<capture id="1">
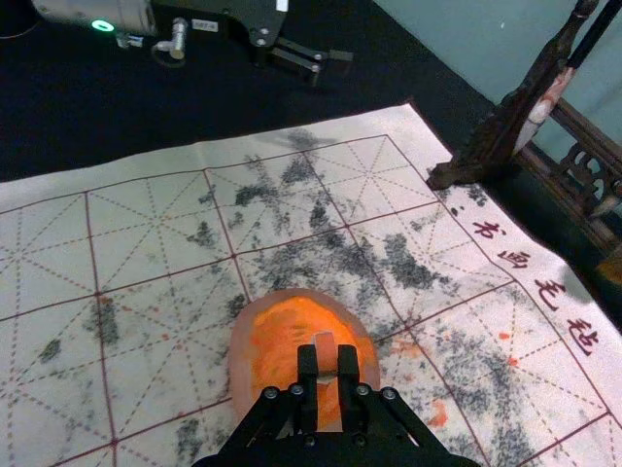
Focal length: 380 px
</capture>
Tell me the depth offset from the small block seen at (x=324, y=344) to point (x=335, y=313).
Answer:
About 10 cm.
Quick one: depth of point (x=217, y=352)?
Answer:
About 25 cm.
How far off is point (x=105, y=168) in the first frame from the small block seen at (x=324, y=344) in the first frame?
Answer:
About 28 cm.
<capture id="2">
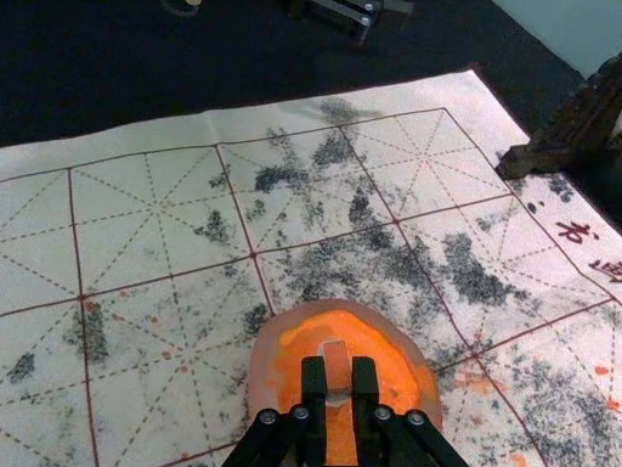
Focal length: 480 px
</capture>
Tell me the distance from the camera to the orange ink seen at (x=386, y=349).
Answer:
About 25 cm.
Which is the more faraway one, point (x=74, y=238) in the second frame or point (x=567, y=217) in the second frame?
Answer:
Point (x=567, y=217) in the second frame.
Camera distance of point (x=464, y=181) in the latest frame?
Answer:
About 35 cm.
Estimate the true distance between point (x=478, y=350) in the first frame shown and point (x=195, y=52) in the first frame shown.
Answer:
About 44 cm.
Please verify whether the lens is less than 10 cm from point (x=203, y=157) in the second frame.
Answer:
No.
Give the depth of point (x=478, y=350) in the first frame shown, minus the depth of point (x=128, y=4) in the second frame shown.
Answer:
-18 cm.
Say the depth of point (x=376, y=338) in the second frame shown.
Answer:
About 25 cm.
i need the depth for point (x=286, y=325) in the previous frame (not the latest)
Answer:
About 25 cm.
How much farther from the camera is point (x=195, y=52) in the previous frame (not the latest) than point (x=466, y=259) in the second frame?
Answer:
16 cm.
